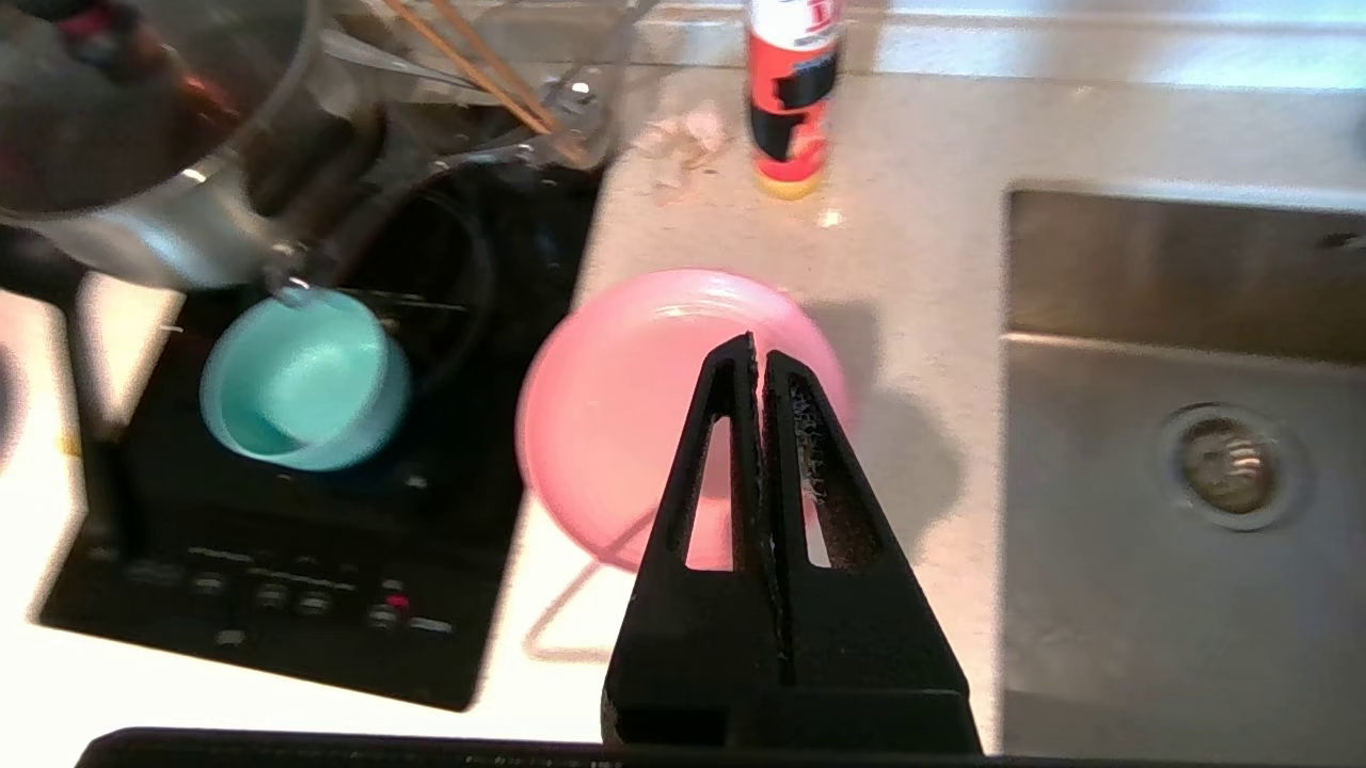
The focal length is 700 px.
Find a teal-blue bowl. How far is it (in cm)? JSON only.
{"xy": [304, 392], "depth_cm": 46.6}
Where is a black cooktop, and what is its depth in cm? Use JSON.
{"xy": [320, 481], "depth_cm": 45.8}
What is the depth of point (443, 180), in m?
0.53
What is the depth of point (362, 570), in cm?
43.5
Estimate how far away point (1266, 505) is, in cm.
61.0
